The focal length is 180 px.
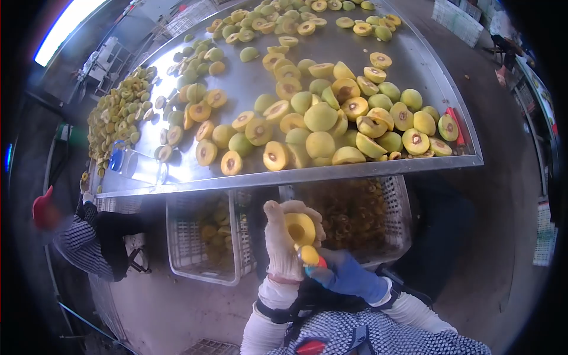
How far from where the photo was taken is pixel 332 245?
0.68 meters

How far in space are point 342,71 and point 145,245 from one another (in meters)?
1.62

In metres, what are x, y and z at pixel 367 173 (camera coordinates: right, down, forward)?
(0.147, -0.016, 0.308)

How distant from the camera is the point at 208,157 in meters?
0.43

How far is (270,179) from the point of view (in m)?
0.36

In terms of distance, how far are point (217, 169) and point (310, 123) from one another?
27.6cm

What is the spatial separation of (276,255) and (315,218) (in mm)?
87

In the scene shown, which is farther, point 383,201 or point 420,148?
point 383,201

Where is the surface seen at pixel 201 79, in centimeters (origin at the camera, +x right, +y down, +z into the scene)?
(-34.2, -41.4, 59.4)

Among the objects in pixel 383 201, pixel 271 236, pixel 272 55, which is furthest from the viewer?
pixel 383 201

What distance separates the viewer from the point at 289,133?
0.37 meters

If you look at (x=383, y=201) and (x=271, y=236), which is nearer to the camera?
(x=271, y=236)

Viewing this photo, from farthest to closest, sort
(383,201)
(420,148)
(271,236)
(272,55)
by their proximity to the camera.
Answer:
(383,201) > (272,55) > (420,148) > (271,236)

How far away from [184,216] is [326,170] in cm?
70.6

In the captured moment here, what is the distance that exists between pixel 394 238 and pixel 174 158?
0.80 m

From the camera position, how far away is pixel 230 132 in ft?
1.43

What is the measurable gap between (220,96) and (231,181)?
0.29 meters

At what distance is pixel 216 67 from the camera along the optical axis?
21.37 inches

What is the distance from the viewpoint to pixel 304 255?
248mm

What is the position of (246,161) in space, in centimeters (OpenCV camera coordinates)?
(-10.0, -5.2, 45.0)

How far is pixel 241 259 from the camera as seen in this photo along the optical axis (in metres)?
0.56

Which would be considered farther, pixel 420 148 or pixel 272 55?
pixel 272 55

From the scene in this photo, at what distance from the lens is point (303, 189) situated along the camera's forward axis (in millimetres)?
739
